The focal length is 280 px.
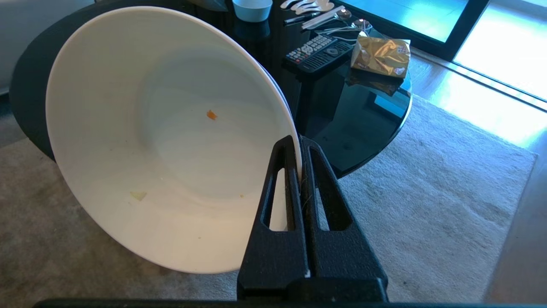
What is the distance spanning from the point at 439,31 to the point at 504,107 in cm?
62.0

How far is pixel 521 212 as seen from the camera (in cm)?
97.6

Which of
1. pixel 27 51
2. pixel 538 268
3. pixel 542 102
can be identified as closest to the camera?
pixel 27 51

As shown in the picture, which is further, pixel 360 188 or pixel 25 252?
pixel 360 188

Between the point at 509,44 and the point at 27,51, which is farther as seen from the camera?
the point at 509,44

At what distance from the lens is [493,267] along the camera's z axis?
832mm

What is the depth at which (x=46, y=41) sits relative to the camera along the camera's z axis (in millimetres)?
669

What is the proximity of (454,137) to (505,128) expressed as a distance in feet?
0.960

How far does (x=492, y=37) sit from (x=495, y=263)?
1.733m

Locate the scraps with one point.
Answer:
(211, 114)

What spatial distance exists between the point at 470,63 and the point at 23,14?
2.163m

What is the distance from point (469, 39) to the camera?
5.929ft

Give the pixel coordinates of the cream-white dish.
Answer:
(162,137)

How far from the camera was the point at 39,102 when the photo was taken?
52.8 cm

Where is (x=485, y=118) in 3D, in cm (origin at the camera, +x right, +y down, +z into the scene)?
(102.8, -18.0, 130.6)

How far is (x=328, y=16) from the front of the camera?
0.879 m

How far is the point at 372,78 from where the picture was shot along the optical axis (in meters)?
0.674

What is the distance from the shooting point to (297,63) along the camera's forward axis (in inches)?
26.12

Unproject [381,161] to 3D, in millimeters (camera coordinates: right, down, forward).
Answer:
(430, 24, 1081)
